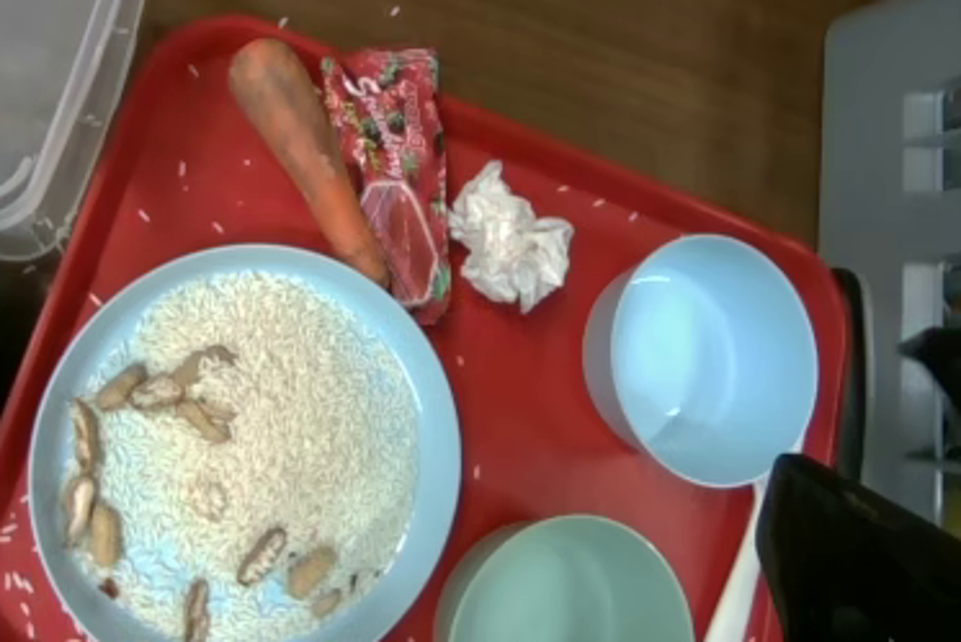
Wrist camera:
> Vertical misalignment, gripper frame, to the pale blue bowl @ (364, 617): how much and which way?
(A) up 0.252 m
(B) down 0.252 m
B
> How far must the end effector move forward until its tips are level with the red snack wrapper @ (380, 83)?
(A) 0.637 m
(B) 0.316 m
B
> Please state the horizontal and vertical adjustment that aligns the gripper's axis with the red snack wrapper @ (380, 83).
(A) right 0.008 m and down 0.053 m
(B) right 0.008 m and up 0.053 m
A
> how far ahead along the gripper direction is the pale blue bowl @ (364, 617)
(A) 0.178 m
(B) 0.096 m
A
